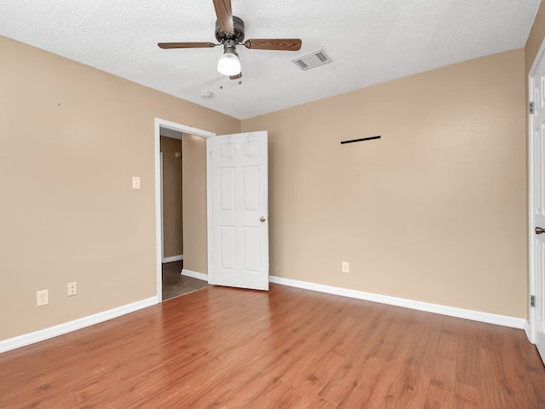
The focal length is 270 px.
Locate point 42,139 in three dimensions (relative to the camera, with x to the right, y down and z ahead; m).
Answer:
(-1.99, -0.56, 2.25)

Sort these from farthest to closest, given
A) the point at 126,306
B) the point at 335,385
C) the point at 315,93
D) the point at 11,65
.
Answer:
the point at 315,93 → the point at 126,306 → the point at 11,65 → the point at 335,385

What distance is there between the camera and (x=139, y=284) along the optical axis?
2.93 metres

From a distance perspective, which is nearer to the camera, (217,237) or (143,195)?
(143,195)

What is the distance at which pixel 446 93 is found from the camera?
9.11 ft

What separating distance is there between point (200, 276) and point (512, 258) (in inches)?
144

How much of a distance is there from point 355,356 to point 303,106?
2974 mm

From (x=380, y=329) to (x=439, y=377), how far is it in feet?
2.25

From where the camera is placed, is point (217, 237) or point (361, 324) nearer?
point (361, 324)

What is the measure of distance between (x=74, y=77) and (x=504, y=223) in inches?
164

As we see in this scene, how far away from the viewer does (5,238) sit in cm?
205

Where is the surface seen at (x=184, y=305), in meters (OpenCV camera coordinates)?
(-1.01, 1.14, 3.04)

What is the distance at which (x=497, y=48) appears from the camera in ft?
8.14

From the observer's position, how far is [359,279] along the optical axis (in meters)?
3.28

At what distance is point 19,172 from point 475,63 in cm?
415

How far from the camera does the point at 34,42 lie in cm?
215

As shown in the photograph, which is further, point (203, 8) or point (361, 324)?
point (361, 324)

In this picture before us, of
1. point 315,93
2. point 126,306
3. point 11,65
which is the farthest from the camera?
point 315,93

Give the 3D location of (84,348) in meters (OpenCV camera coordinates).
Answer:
(-1.52, 1.16, 2.12)

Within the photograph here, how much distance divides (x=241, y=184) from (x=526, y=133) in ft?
9.54

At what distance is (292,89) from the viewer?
3234 millimetres

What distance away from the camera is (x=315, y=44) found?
2312 millimetres

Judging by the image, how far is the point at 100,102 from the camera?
2622 mm
